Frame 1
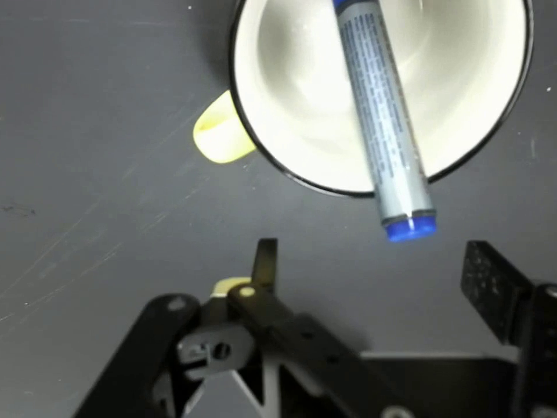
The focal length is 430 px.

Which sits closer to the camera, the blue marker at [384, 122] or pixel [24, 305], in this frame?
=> The blue marker at [384, 122].
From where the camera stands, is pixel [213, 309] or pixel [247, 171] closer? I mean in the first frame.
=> Pixel [213, 309].
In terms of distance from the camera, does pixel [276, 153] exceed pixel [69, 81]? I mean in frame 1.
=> No.
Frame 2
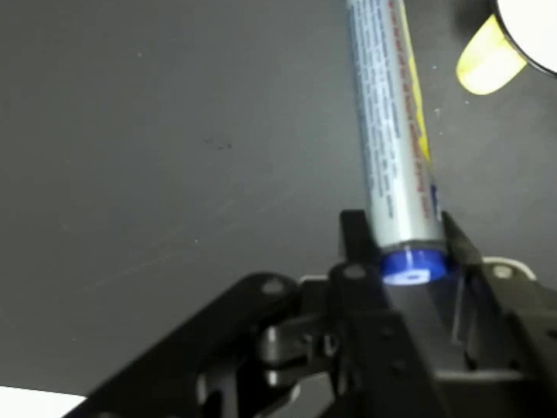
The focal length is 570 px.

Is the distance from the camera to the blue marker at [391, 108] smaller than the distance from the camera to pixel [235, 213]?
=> Yes.
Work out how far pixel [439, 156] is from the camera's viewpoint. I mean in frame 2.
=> 364mm.
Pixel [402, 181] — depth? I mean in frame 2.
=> 151mm.
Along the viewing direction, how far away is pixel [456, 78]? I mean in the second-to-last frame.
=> 139mm.
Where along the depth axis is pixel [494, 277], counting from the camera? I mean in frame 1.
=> 136mm.
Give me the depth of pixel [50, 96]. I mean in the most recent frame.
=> 405mm.
